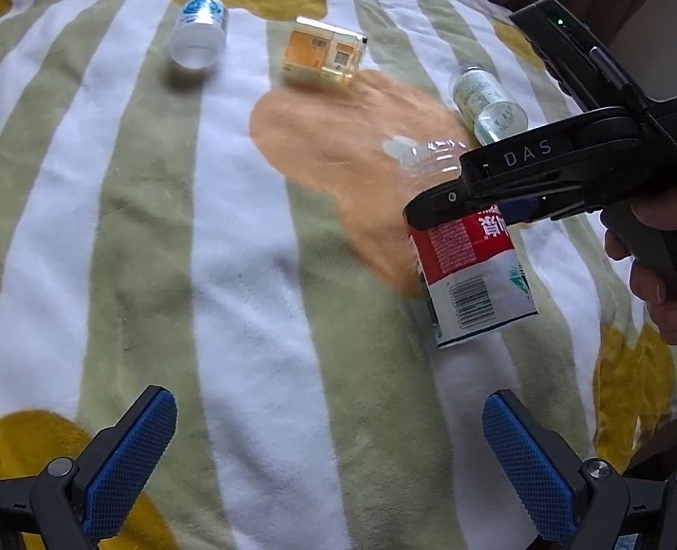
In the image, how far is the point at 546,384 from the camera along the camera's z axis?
23.8cm

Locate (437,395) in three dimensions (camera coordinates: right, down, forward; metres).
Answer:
(0.063, 0.075, 0.215)

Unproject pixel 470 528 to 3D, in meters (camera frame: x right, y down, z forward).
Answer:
(0.085, 0.158, 0.178)

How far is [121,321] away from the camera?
18.4cm

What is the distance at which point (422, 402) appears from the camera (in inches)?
8.24

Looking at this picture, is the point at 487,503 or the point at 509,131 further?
the point at 509,131

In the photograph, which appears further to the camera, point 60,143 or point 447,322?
point 60,143

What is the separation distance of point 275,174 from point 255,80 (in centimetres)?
14.2

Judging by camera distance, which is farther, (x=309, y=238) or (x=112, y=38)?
(x=112, y=38)

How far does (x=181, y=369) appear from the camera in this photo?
0.180 metres

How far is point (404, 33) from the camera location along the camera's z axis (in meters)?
0.463

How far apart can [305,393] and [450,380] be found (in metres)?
0.096

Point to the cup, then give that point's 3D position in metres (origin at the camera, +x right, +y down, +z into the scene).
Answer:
[472,274], at (0.075, -0.001, 0.194)

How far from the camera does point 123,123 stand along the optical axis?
25.8 cm

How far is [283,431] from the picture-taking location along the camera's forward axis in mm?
179

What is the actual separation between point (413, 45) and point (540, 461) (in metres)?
0.543

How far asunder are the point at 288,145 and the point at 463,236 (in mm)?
165

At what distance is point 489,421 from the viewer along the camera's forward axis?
0.345 ft
